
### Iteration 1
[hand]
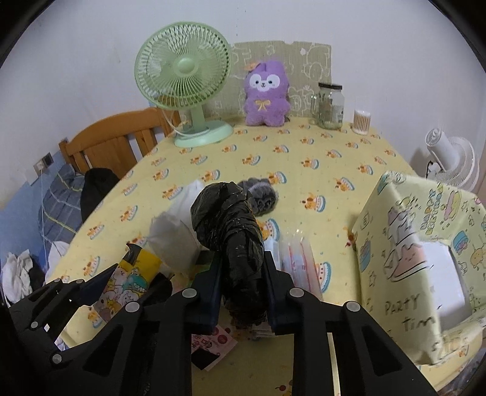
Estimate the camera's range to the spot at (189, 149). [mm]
Approximately 444 millimetres.
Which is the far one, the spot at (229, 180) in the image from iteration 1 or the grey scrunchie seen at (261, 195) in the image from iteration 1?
That would be the spot at (229, 180) in the image from iteration 1.

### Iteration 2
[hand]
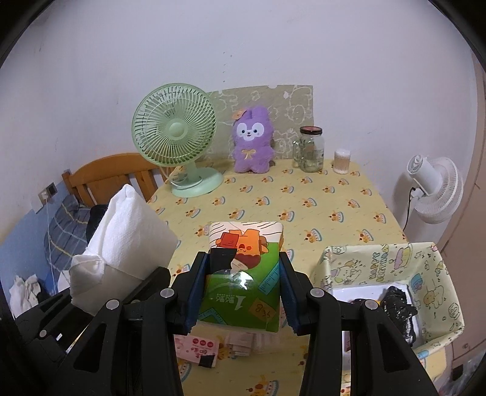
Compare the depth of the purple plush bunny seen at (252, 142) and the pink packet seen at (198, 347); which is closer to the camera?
Closer: the pink packet
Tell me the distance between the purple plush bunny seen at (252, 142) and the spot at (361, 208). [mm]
It comes to 369 millimetres.

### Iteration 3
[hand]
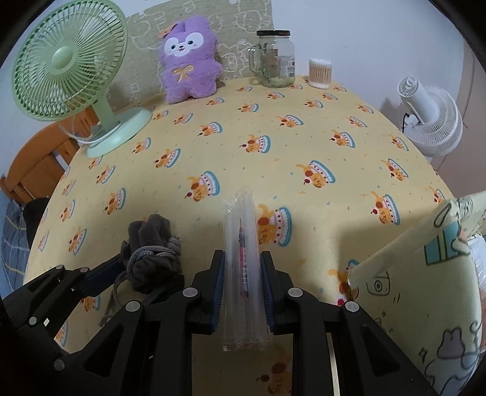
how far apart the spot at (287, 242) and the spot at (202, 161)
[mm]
Roughly 133 millimetres.
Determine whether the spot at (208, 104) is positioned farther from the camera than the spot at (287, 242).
yes
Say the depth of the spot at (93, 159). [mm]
The depth is 276 millimetres.
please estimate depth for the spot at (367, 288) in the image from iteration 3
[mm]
Roughly 82 millimetres.
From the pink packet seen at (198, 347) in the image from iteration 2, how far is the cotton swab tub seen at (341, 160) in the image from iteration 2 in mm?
Just about 600 millimetres.
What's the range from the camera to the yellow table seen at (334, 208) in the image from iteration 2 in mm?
The depth is 412 millimetres.
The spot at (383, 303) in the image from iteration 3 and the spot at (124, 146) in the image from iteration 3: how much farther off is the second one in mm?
The spot at (124, 146) in the image from iteration 3 is farther by 213 millimetres.
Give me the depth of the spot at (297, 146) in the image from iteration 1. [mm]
394 millimetres, roughly.
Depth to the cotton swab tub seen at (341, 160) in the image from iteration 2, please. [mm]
It's 520 millimetres away.
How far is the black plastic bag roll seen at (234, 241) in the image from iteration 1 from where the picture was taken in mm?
I'd say 102 millimetres.
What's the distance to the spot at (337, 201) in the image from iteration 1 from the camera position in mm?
It's 250 millimetres away.
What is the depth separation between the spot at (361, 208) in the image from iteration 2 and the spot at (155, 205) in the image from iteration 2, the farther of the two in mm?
131 millimetres, approximately.
